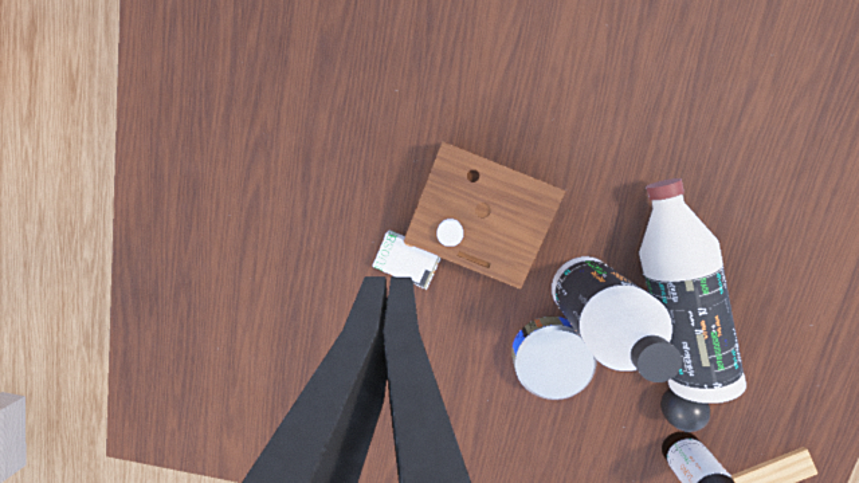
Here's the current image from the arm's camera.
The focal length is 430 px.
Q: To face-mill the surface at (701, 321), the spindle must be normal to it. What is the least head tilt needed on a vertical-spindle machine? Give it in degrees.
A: 12
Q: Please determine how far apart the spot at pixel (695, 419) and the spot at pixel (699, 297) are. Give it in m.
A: 0.142
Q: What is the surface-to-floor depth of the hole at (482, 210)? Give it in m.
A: 0.003
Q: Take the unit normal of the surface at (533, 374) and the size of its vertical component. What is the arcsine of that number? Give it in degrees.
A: 90
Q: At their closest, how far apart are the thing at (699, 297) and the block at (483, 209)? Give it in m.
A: 0.082
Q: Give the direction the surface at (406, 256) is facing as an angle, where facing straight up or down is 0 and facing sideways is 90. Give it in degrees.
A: 0
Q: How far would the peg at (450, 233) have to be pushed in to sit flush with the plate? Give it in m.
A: 0.013
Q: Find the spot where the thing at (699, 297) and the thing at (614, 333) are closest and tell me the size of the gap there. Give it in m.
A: 0.021
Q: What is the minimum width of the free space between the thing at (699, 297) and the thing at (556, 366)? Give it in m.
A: 0.066
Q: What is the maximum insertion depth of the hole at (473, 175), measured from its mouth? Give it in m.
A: 0.010
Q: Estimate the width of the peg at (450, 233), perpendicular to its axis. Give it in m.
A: 0.023
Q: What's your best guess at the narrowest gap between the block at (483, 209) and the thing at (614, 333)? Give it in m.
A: 0.042
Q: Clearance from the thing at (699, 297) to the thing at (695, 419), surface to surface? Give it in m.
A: 0.008
